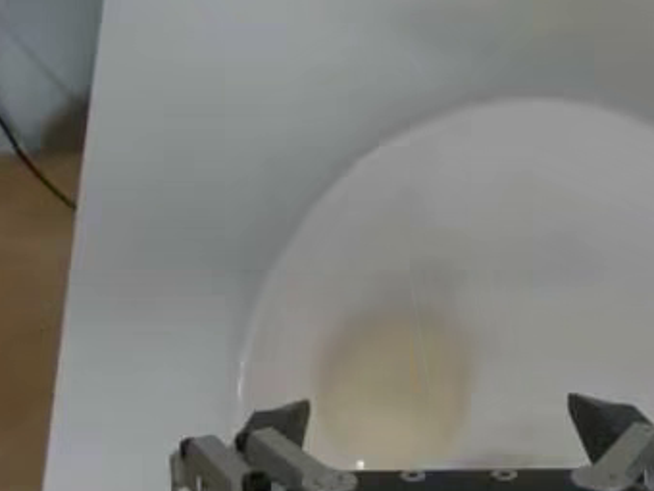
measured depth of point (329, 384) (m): 0.33
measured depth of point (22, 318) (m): 1.06
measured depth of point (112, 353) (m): 0.33
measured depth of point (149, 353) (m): 0.33
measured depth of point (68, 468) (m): 0.33
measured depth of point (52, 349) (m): 1.06
